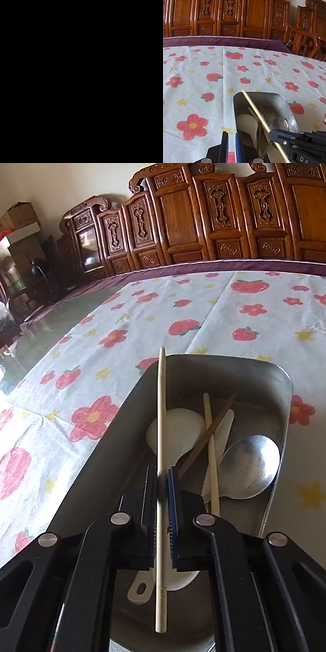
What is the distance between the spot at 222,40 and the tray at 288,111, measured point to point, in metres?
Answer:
0.966 metres
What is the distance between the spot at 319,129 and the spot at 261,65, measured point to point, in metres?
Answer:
0.332 metres
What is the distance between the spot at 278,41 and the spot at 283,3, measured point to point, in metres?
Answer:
0.430 metres
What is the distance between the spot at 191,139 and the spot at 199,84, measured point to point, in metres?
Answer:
0.189 metres
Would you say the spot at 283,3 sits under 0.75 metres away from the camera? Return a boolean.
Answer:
False
